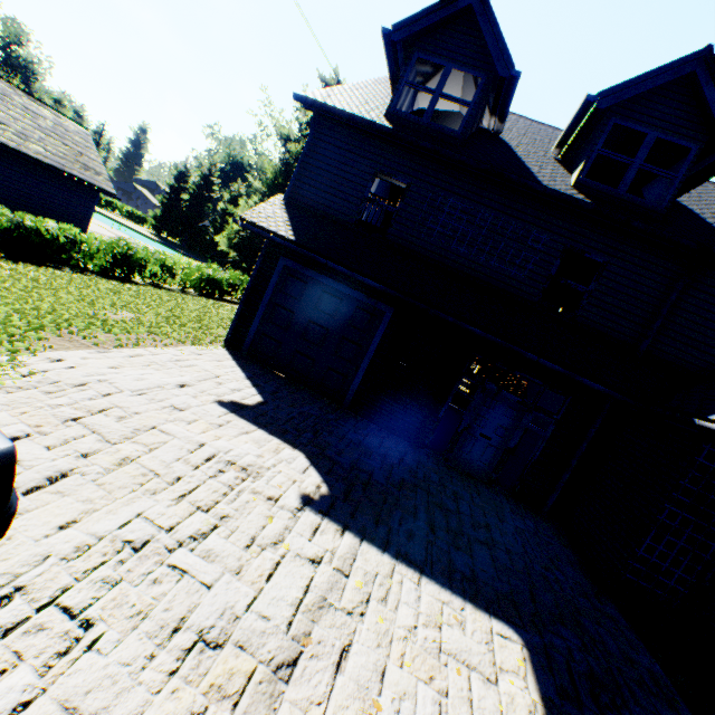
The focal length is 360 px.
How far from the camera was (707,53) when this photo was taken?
7.33 meters

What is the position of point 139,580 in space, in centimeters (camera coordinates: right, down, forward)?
(-188, 192, 308)

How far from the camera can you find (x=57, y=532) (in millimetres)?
3168

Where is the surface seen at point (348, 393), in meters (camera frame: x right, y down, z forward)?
(-0.26, 0.99, 9.71)

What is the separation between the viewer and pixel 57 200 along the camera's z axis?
15.6 m

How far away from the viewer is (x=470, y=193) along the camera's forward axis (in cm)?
880

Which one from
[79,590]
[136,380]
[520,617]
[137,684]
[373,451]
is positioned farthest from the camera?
[373,451]

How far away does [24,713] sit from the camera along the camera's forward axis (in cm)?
213

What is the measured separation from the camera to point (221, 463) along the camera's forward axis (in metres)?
4.91

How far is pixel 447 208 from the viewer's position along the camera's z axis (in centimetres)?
891

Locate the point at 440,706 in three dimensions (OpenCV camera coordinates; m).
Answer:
(0.74, 3.09, 3.16)

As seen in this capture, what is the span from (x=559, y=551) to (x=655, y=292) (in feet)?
19.9

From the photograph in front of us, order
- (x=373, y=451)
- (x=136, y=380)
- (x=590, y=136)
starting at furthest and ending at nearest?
1. (x=590, y=136)
2. (x=373, y=451)
3. (x=136, y=380)

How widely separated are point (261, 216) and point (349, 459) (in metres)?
6.30

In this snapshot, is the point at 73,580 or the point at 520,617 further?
the point at 520,617

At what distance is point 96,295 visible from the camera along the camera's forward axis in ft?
35.4

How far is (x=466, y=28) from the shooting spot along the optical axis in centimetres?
881

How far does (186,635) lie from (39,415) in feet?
10.7

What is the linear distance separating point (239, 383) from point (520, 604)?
6.40m

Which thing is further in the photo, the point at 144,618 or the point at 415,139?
the point at 415,139

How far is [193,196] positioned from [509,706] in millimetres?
61231

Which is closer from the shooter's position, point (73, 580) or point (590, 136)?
point (73, 580)

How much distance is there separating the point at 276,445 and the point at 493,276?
6461mm
